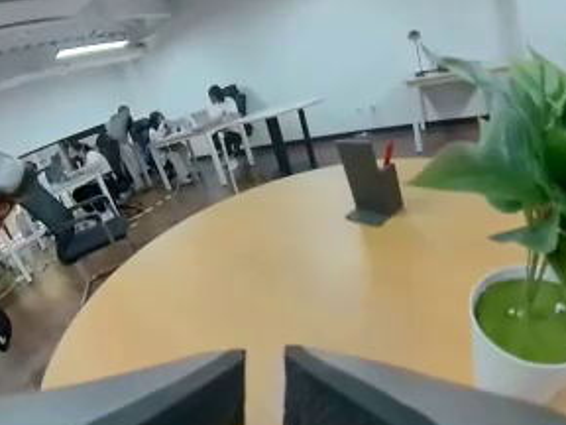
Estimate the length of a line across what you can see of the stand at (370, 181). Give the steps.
True size ≈ 9.3 cm
Edges: (348, 185), (397, 178)
Apparent size = √((397 - 348)² + (185 - 178)²) = 49 px
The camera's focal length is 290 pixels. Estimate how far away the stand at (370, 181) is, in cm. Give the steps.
Distance = focal length × true size / apparent size = 290 × 9.3 / 49 = 55.0 cm
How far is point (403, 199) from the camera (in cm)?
58.9
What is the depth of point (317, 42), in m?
3.711
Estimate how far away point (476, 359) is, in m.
0.199
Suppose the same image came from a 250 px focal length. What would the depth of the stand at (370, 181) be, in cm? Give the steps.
Distance = focal length × true size / apparent size = 250 × 9.3 / 49 = 47.4 cm
